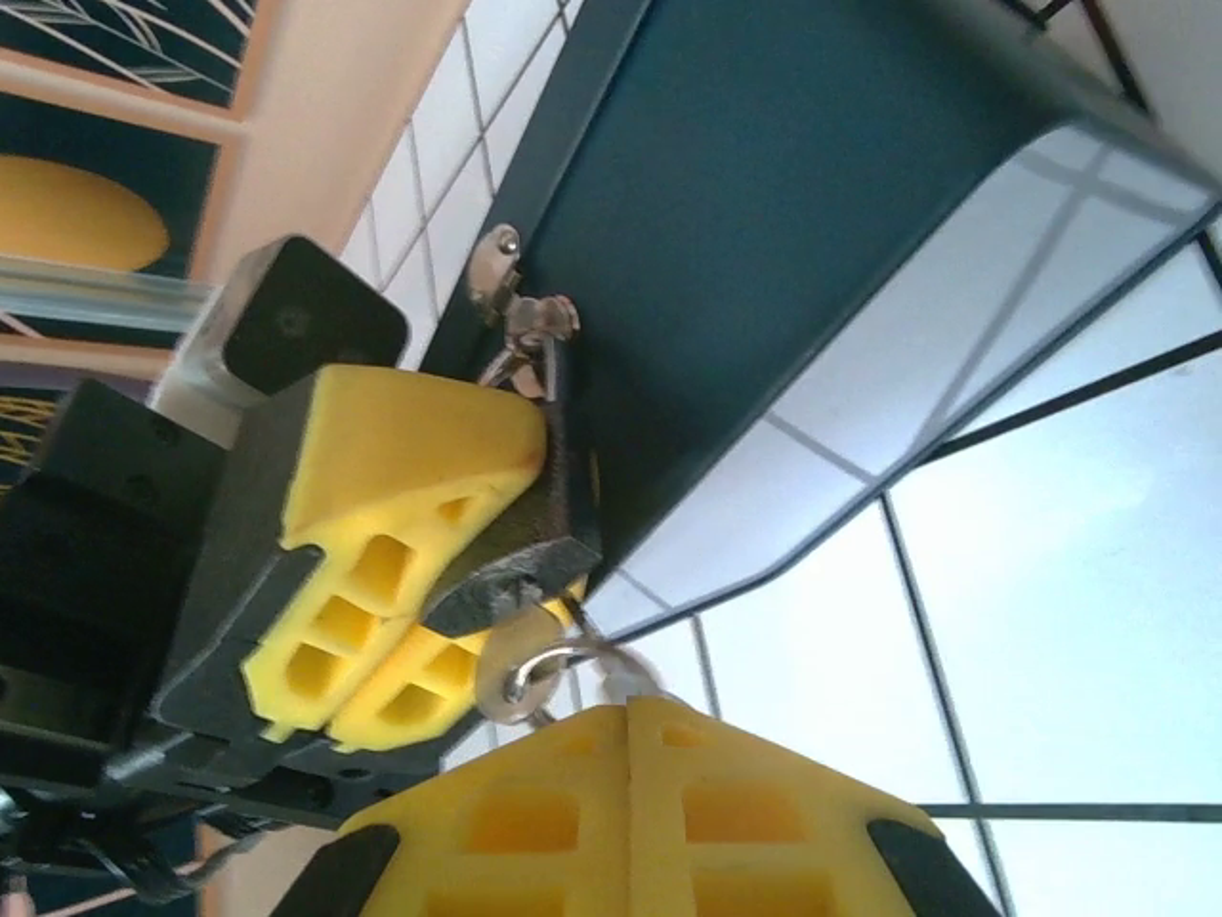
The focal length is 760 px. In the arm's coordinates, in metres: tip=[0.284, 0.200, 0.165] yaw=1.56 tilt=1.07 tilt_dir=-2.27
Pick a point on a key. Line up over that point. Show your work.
Key: pixel (545, 673)
Spot straight below the gripper: (1149, 647)
Offset right in the picture ≈ -0.013 m
Offset up in the picture ≈ 0.008 m (measured in the arm's xy plane; from this camera angle, the point appears below the landing spot)
Picture right, in the arm's axes = (cos(yaw), sin(yaw)) = (cos(1.56), sin(1.56)) = (0.011, 1.000)
Picture up, in the arm's axes = (-sin(yaw), cos(yaw)) = (-1.000, 0.011)
Move = offset right × picture right + offset up × picture up = -0.013 × (0.011, 1.000) + 0.008 × (-1.000, 0.011) = (-0.008, -0.013) m
New position = tip + move = (0.284, 0.200) + (-0.008, -0.013) = (0.276, 0.187) m
Distance to move = √((-0.008)² + (-0.013)²) = 0.015 m
Lined up already (within 0.02 m)? 0.015 < 0.02, so yes
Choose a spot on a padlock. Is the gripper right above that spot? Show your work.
Padlock: pixel (510, 579)
Spot straight below the gripper: (1149, 647)
Offset right in the picture ≈ -0.021 m
Offset up in the picture ≈ 0.021 m
Picture right, in the arm's axes = (cos(yaw), sin(yaw)) = (cos(1.56), sin(1.56)) = (0.011, 1.000)
Picture up, in the arm's axes = (-sin(yaw), cos(yaw)) = (-1.000, 0.011)
Move = offset right × picture right + offset up × picture up = -0.021 × (0.011, 1.000) + 0.021 × (-1.000, 0.011) = (-0.021, -0.021) m
New position = tip + move = (0.284, 0.200) + (-0.021, -0.021) = (0.263, 0.179) m
Distance to move = √((-0.021)² + (-0.021)²) = 0.030 m
Lined up (within 0.02 m)? 0.030 ≥ 0.02, so no
